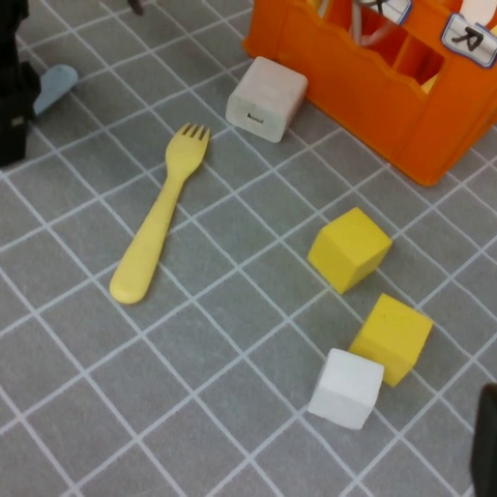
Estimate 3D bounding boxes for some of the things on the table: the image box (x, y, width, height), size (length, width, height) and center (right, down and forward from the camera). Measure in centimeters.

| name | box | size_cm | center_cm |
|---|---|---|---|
| white cube | [308, 349, 76, 81] | [3.4, 3.0, 3.9] | [5.4, 8.4, 36.2] |
| yellow cube | [349, 295, 85, 91] | [3.8, 3.6, 3.8] | [8.4, 5.9, 38.5] |
| yellow cube | [308, 208, 84, 86] | [3.9, 3.7, 3.7] | [6.7, 0.5, 41.7] |
| white power adapter | [226, 57, 82, 86] | [5.1, 4.8, 2.9] | [1.5, -11.1, 48.6] |

